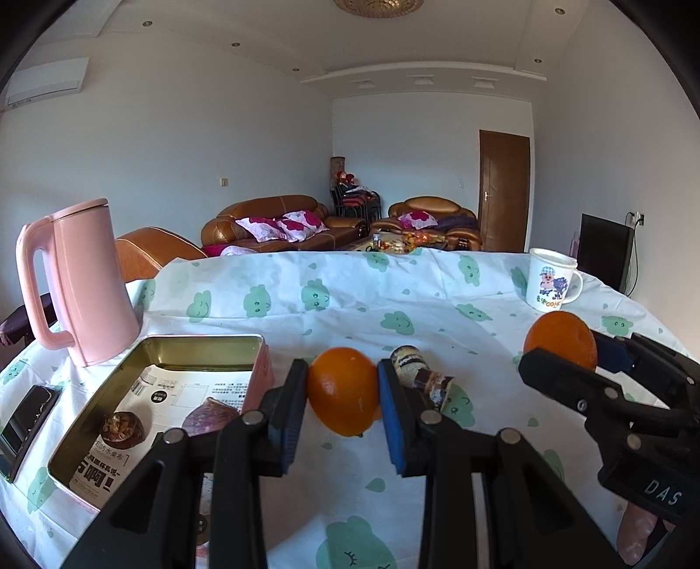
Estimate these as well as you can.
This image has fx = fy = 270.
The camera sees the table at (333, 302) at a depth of 40.8 cm.
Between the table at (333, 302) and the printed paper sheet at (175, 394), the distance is 26.0 cm.
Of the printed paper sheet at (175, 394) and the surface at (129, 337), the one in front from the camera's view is the printed paper sheet at (175, 394).
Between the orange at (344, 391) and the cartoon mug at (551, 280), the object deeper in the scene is the cartoon mug.
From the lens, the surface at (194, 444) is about 6.5 cm away.
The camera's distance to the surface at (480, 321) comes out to 34.9 cm.
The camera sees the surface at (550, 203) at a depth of 279.6 cm.
